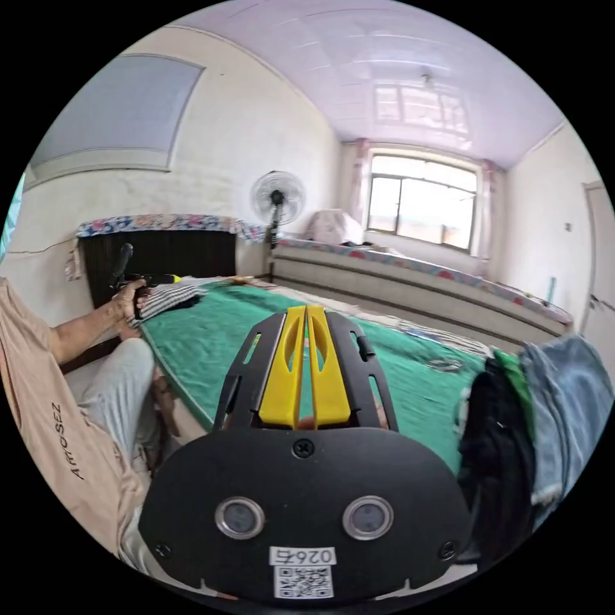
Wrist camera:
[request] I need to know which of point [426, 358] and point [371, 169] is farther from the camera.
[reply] point [371, 169]
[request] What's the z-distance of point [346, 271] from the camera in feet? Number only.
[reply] 6
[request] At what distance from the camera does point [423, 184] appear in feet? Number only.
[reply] 9
